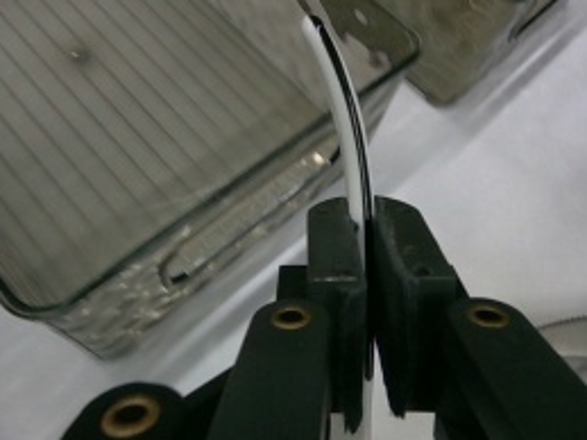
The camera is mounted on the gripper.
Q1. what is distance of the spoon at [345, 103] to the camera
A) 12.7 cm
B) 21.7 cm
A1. A)

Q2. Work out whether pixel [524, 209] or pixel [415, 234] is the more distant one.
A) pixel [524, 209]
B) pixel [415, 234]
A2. A)

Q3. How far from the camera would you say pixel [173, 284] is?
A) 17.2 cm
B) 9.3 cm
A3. A)

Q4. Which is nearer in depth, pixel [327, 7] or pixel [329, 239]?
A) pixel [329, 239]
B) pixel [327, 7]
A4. A)

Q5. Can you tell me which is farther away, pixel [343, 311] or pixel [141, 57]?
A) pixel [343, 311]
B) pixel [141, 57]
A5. B)

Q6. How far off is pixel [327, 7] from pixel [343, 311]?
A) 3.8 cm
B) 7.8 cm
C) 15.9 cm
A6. C)

